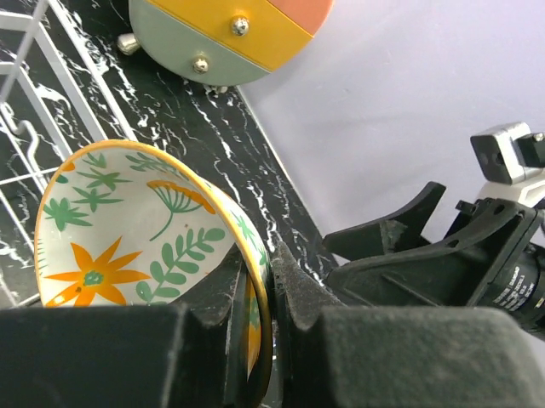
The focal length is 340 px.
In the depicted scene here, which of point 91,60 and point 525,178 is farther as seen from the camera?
point 91,60

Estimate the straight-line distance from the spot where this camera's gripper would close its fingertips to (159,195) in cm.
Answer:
5.4

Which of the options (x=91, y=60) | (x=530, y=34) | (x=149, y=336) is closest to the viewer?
(x=149, y=336)

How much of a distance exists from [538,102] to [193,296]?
558mm

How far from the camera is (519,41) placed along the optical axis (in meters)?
0.438

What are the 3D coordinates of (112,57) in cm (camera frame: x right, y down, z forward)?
(-19.1, -18.6, 41.2)

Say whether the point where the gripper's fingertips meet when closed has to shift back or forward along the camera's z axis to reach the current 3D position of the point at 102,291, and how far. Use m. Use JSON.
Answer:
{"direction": "forward", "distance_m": 0.019}

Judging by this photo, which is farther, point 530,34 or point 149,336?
point 530,34

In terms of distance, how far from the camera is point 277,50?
456 mm

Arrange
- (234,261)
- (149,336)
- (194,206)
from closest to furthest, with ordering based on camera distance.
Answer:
(149,336), (234,261), (194,206)

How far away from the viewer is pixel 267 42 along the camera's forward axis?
0.438 m

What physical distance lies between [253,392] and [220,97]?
0.505 metres

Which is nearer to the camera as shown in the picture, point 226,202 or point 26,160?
point 226,202

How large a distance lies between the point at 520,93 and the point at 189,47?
452 millimetres

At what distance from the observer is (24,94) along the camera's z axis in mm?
316

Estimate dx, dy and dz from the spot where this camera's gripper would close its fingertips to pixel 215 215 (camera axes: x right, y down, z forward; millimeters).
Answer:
(-22, -15, 3)

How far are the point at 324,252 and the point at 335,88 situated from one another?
0.939 feet

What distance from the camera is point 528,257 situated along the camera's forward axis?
23.2 centimetres

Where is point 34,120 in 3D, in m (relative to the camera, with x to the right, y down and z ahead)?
(-0.221, -0.082, 0.315)

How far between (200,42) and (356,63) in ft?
0.859

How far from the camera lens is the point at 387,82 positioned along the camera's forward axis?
1.730 ft

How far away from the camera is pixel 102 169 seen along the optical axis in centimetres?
14.4

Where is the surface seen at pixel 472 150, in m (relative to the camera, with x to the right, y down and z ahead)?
(0.315, -0.085, 0.506)

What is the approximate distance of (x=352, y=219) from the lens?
0.637 metres

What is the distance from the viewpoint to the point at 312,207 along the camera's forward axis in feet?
2.068

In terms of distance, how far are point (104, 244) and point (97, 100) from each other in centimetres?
27.0

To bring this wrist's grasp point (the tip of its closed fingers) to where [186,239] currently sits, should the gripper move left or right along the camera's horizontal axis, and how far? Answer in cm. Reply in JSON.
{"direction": "left", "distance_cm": 3.8}
